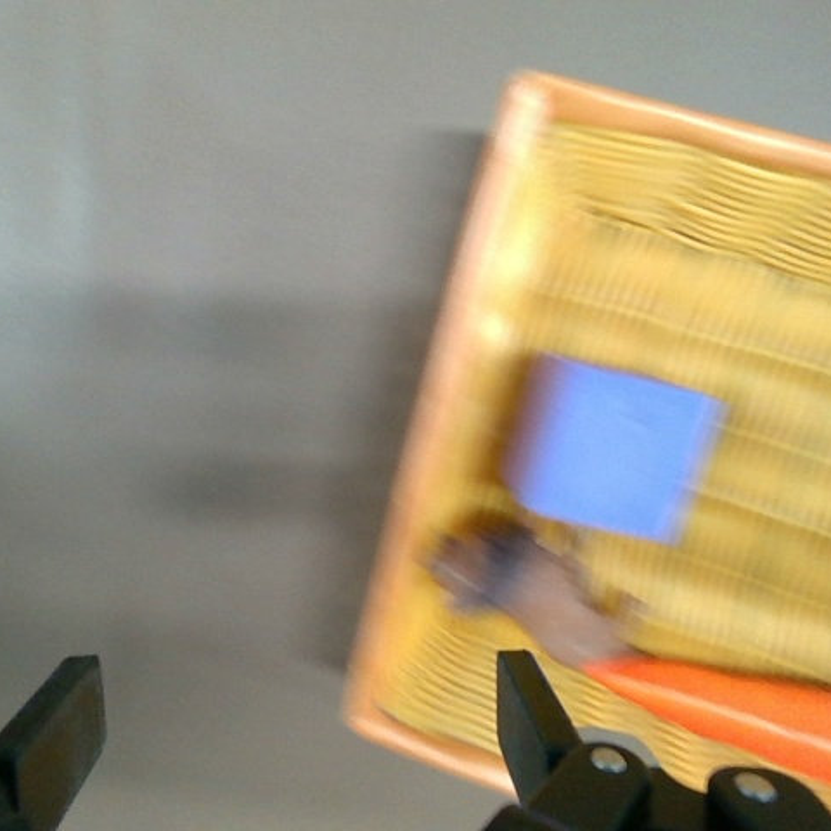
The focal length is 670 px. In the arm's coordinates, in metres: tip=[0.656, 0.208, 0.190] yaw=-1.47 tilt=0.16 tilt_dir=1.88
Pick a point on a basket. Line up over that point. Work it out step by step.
Basket: pixel (698, 251)
Where the gripper would land: (376, 482)
Offset right in the picture: about 0.148 m
Offset up in the picture: about 0.111 m
Picture right, in the arm's axes = (cos(yaw), sin(yaw)) = (cos(-1.47), sin(-1.47)) = (0.101, -0.995)
Picture up, in the arm's axes = (-sin(yaw), cos(yaw)) = (0.995, 0.101)
Move = offset right * picture right + offset up * picture up = 0.148 * (0.101, -0.995) + 0.111 * (0.995, 0.101) = (0.125, -0.136) m
Target = tip + move = (0.656, 0.208) + (0.125, -0.136) = (0.781, 0.072) m
Distance to move = sqrt(0.125^2 + (-0.136)^2) = 0.185 m
Lined up to begin with (within 0.02 m)? 0.185 >= 0.02, so no
